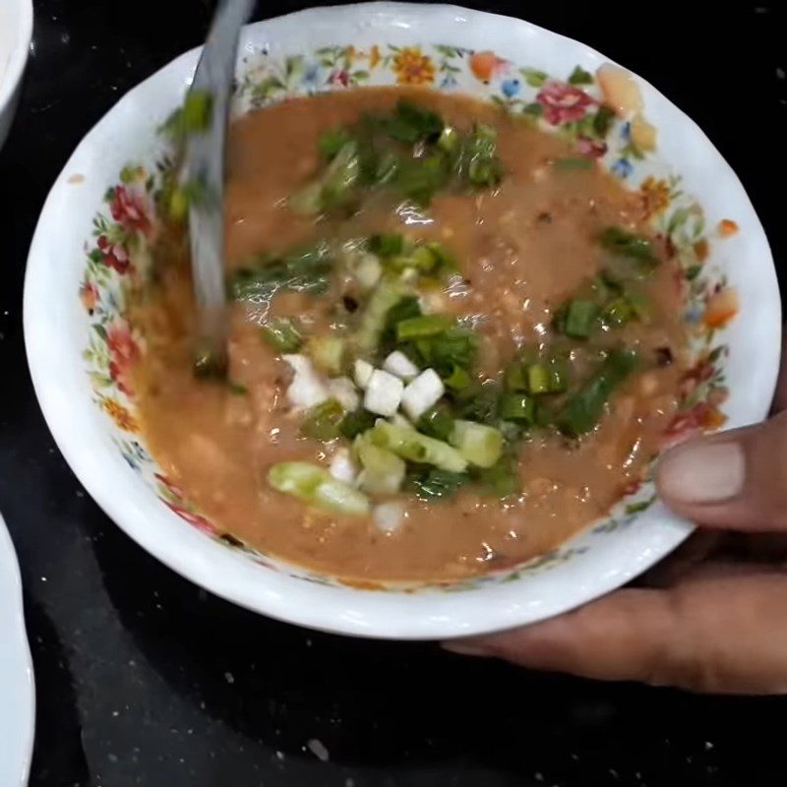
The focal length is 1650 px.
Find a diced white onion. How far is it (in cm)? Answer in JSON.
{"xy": [422, 393], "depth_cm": 32.7}
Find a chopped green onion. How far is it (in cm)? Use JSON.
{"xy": [317, 488], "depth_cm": 32.0}
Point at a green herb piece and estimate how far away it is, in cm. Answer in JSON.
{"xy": [284, 274], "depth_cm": 34.2}
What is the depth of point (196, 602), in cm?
33.7
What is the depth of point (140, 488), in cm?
30.4
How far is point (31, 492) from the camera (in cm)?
34.6
